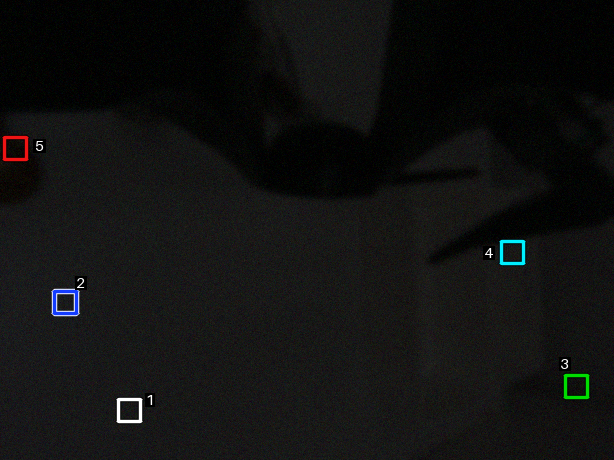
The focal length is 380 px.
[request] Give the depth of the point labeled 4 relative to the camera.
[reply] The point labeled 4 sits about 59 cm away.
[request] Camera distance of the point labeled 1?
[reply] Its depth is about 33 cm.
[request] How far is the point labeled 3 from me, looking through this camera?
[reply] The point labeled 3 sits about 70 cm away.
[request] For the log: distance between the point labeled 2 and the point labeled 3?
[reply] ~84 cm
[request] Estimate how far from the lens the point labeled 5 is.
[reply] The point labeled 5 sits about 28 cm away.
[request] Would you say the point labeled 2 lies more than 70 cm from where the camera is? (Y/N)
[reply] N.
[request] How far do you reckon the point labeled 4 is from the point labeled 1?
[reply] About 56 cm apart.
